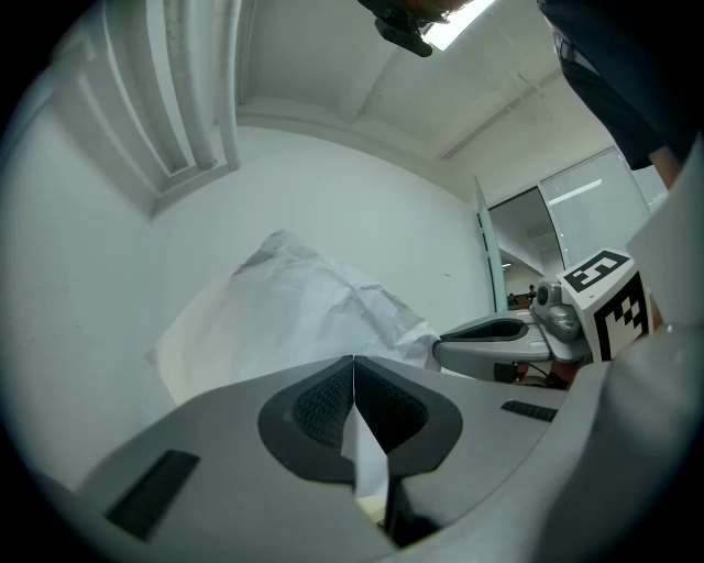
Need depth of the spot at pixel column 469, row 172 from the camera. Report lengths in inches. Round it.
81 inches from the camera.
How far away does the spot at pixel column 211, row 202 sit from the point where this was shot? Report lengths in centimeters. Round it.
I'd estimate 83 centimeters.
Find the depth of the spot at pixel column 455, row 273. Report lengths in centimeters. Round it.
Roughly 160 centimeters from the viewpoint.
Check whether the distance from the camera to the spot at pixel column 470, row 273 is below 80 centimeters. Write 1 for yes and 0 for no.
0
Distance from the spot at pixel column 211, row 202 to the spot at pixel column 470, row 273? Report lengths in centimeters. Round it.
roughly 250 centimeters
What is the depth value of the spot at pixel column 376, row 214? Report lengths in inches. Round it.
Roughly 51 inches from the viewpoint.
